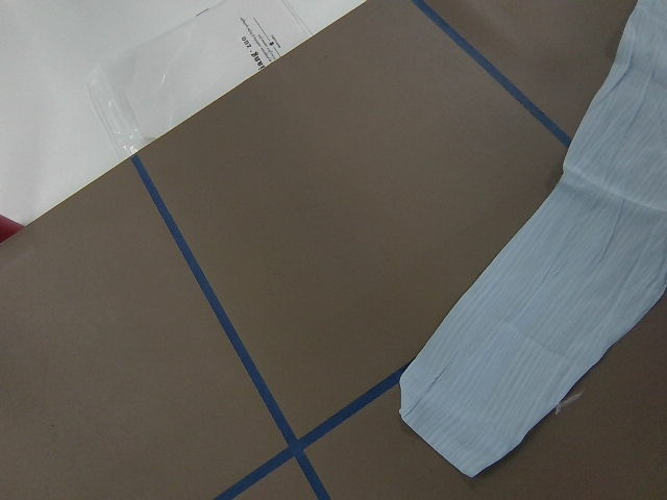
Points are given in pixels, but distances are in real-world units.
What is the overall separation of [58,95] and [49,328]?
44.8cm

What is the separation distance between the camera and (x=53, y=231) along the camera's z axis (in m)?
0.58

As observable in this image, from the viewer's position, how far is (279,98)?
59.0 centimetres

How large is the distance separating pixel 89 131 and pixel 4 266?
27.2 centimetres

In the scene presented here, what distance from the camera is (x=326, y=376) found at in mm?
472

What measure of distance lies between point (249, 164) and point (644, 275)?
424 mm

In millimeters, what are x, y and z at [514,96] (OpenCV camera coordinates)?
(199, -173, 535)

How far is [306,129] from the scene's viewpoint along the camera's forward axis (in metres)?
0.57

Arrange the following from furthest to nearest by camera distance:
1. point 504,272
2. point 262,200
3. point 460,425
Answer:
1. point 262,200
2. point 504,272
3. point 460,425

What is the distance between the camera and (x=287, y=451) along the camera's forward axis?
1.496 ft

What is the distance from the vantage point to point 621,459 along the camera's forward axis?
406mm

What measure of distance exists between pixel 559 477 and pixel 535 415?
5.3cm

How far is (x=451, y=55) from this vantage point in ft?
1.86

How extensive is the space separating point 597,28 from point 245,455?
59.3 centimetres

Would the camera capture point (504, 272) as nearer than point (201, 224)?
Yes

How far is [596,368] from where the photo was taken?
432 mm

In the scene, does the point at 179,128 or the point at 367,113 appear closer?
the point at 367,113

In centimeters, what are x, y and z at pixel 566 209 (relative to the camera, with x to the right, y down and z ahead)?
(23.1, -4.3, 48.3)

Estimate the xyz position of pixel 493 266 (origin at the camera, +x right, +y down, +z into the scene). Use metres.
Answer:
(0.157, 0.013, 0.477)

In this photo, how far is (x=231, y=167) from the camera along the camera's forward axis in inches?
22.41

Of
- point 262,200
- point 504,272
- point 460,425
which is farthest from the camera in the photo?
point 262,200

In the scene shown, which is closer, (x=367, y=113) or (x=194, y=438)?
(x=194, y=438)

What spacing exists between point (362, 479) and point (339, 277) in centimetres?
19.2
